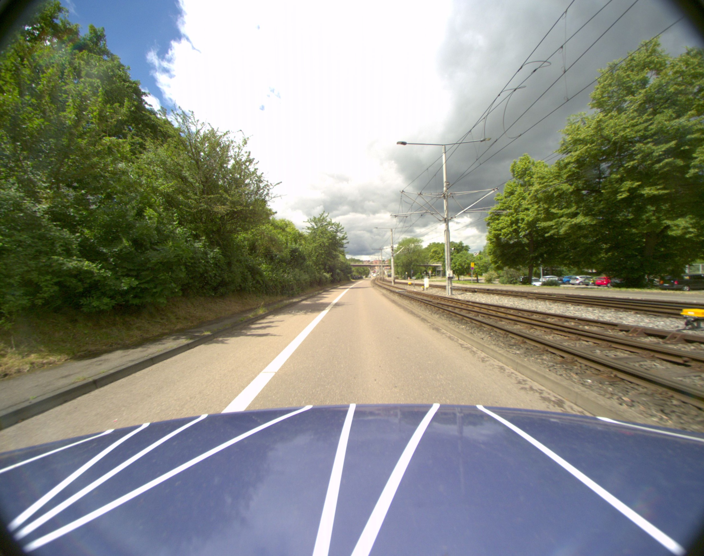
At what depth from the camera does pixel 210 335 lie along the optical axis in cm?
702

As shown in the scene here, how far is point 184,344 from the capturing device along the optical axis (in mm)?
6178

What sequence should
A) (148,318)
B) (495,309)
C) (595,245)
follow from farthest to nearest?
(595,245) → (495,309) → (148,318)

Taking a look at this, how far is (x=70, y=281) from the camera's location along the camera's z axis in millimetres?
5159

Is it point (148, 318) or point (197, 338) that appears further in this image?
point (148, 318)

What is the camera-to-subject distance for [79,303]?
6.16m

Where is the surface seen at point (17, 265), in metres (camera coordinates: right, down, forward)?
(-6.23, -0.28, 4.59)

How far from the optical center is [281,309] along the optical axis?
12823 mm

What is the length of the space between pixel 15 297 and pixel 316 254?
100 ft

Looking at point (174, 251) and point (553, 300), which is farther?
point (553, 300)

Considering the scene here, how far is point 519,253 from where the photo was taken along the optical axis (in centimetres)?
2745

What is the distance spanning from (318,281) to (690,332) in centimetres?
3303

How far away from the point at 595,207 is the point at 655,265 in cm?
500

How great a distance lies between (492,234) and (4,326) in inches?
1295

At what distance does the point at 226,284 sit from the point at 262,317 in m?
2.76

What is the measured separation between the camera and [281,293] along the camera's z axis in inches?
734

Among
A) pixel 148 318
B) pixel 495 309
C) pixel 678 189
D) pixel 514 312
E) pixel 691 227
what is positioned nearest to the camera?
pixel 148 318

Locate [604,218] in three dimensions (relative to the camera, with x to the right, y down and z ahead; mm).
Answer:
(16186, -3980, 15948)

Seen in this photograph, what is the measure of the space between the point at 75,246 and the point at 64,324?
6.14 ft

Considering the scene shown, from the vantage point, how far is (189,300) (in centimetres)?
991

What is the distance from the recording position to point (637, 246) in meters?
19.1

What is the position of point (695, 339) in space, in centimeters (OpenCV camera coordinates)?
(731, 125, 529)
